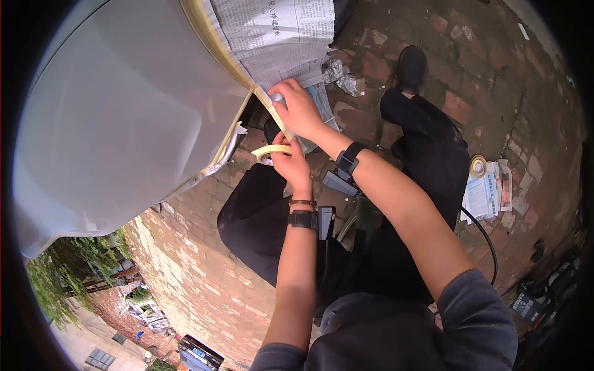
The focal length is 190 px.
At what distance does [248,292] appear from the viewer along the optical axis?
1434mm

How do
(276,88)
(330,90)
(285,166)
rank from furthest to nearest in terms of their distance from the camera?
(330,90) > (285,166) > (276,88)

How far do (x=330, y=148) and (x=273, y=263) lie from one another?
269mm

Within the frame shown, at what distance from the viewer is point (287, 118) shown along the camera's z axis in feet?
1.152

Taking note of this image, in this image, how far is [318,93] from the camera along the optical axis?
432 mm

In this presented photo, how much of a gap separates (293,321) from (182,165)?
0.346 m

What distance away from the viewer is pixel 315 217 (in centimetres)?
39.5

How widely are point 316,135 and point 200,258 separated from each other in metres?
1.709

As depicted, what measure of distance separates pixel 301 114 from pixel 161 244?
2464mm

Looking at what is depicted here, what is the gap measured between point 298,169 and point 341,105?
1.513 feet

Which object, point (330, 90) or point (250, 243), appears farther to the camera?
point (330, 90)

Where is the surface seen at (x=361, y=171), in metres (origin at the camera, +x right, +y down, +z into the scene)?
(0.092, -0.024, 0.303)

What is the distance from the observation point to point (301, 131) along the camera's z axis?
1.151 ft

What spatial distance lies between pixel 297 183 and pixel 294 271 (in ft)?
0.590

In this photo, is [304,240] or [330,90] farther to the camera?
[330,90]

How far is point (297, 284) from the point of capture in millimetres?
325

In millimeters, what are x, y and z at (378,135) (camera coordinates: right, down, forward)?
(301, -206, 724)

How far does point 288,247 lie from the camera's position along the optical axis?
1.224ft

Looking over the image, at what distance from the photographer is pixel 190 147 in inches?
11.40

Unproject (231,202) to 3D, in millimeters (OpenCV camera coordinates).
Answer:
(-186, 43, 461)

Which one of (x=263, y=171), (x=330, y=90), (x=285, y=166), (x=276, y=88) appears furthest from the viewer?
(x=330, y=90)

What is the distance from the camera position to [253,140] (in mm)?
874

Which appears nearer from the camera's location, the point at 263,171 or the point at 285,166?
the point at 285,166
